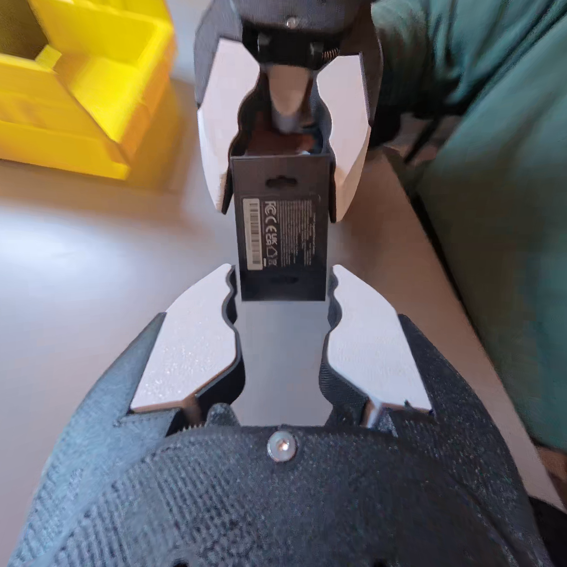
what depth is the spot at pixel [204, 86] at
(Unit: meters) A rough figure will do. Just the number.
0.13
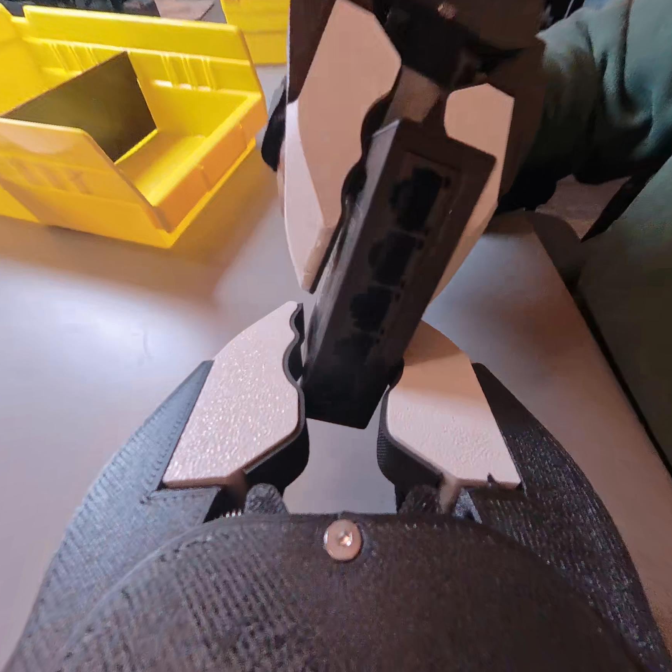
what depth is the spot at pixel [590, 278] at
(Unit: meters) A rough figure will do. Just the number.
0.23
